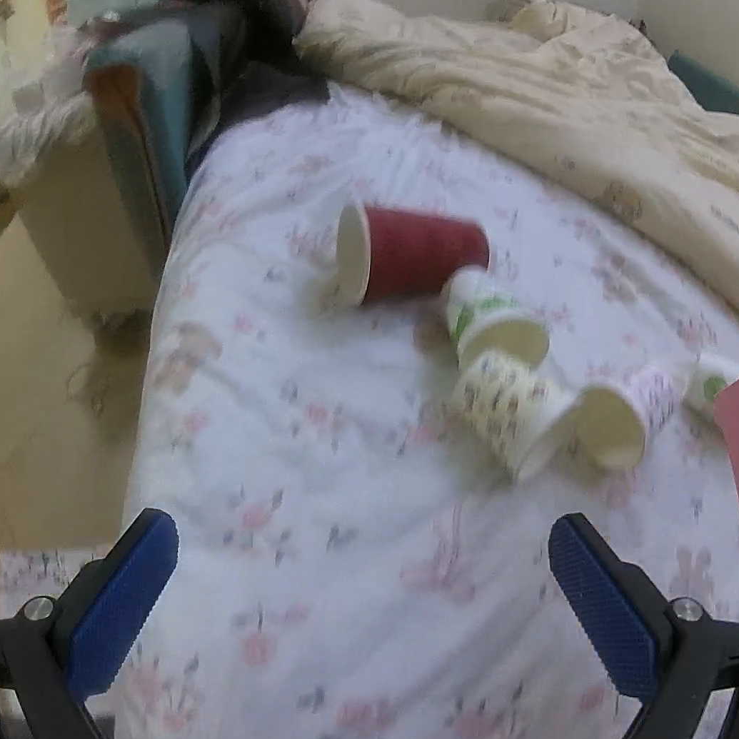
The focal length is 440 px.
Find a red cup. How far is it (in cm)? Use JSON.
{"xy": [417, 253], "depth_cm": 33.7}
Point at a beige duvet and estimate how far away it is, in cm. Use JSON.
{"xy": [610, 110], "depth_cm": 61.2}
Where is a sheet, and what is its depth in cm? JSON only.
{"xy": [324, 538], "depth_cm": 25.7}
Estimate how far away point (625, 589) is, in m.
0.071
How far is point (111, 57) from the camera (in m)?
0.283
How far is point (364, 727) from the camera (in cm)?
18.4
